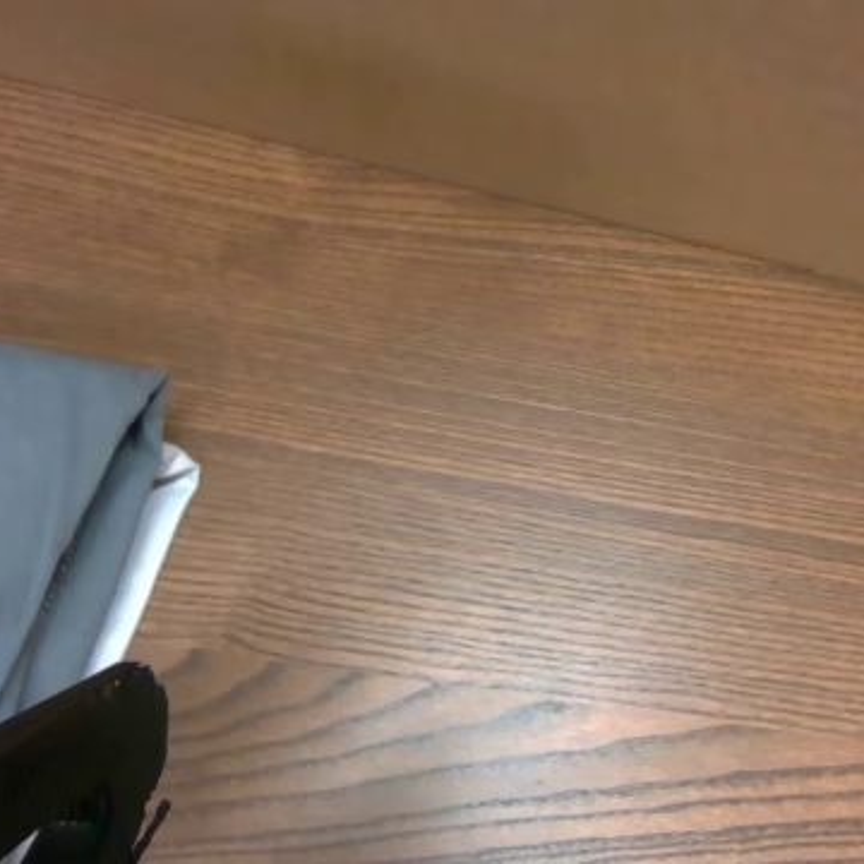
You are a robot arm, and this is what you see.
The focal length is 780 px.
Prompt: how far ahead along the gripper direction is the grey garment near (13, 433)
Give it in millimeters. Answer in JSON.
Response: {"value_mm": 149}

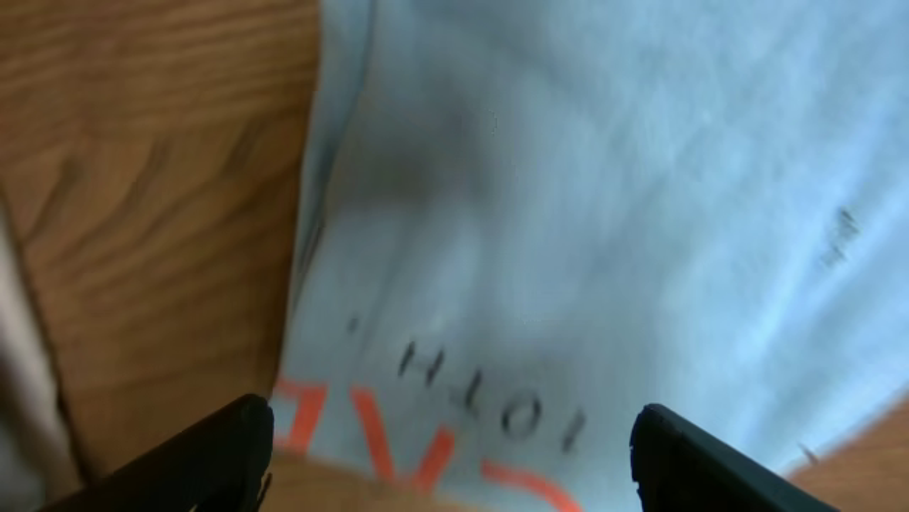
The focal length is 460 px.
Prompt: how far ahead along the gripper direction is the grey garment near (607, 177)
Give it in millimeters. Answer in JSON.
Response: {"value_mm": 70}

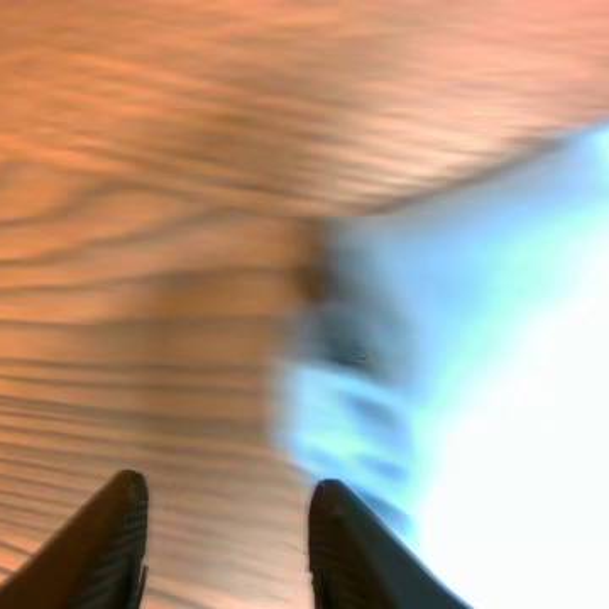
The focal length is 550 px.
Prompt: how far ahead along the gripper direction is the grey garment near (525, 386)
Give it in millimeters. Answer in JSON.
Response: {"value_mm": 57}

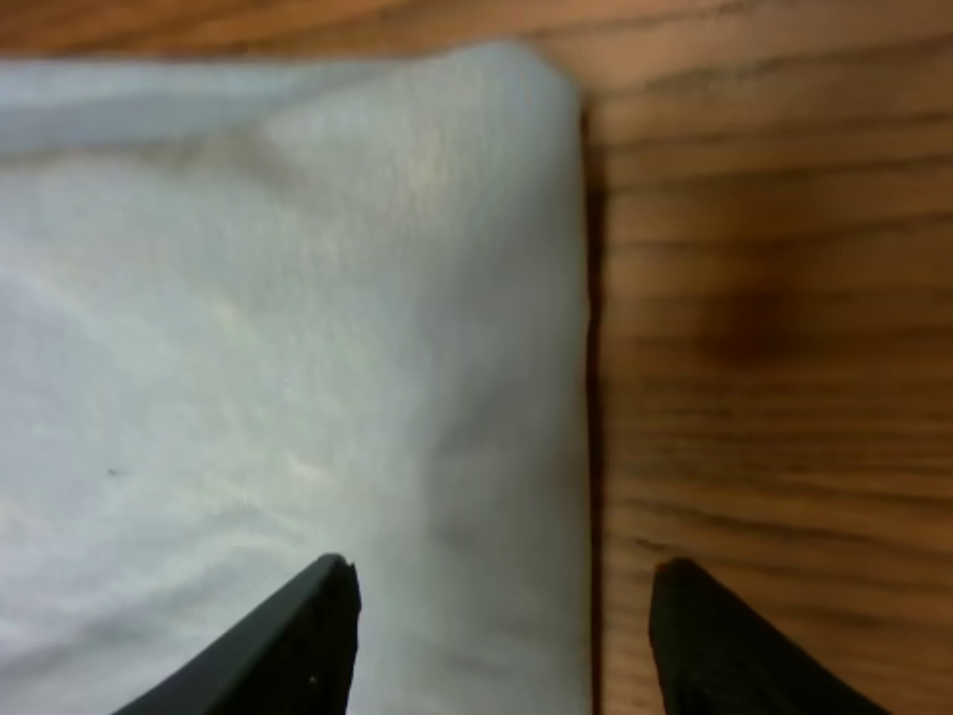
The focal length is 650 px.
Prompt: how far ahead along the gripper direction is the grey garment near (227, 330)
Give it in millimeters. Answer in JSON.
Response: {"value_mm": 66}

